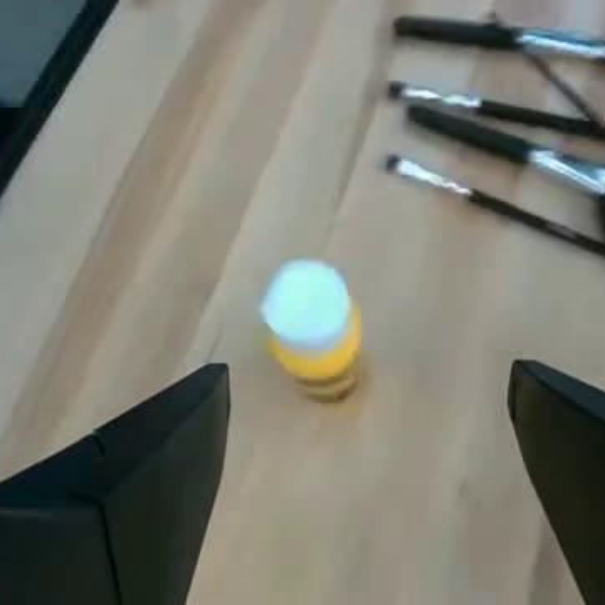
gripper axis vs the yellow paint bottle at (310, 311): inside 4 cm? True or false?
true
